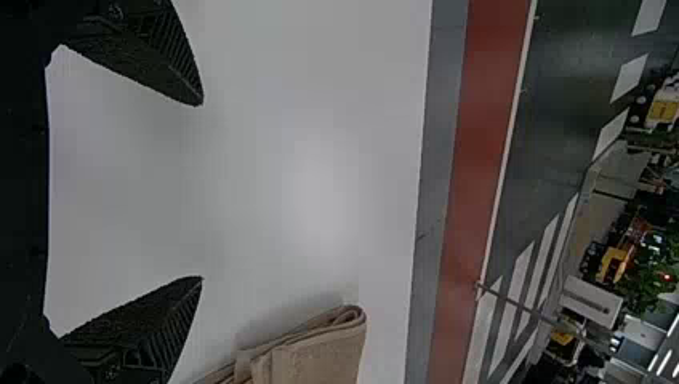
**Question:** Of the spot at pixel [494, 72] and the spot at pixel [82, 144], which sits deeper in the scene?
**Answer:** the spot at pixel [494, 72]

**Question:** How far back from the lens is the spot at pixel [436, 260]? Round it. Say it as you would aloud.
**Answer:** two hundred fifty-seven centimetres

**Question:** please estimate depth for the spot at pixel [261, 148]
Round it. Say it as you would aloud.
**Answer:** twenty-nine centimetres

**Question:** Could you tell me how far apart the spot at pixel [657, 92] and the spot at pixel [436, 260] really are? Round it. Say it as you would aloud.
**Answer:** seven hundred twenty-nine centimetres

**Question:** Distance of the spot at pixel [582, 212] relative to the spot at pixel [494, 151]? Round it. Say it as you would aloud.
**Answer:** four hundred seventy-seven centimetres

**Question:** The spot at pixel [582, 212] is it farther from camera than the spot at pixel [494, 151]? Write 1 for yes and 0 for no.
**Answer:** 1

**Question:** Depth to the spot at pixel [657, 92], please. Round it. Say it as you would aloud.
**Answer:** six hundred seventy-one centimetres

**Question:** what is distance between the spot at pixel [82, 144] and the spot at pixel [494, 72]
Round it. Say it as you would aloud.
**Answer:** two hundred fifty-two centimetres

